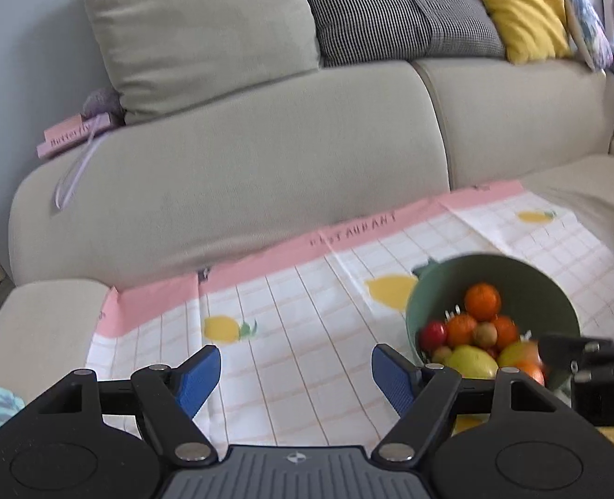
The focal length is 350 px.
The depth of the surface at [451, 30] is 624 millimeters.
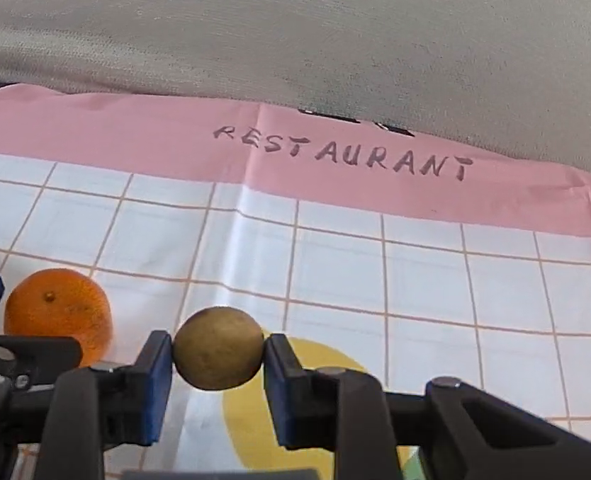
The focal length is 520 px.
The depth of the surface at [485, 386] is 236 millimeters.
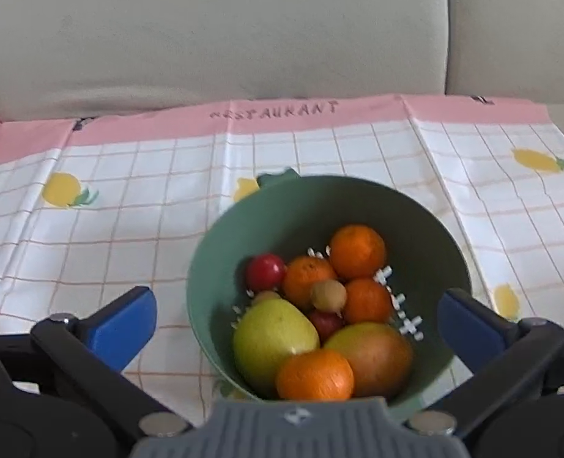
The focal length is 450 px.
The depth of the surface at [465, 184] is 475 millimeters.
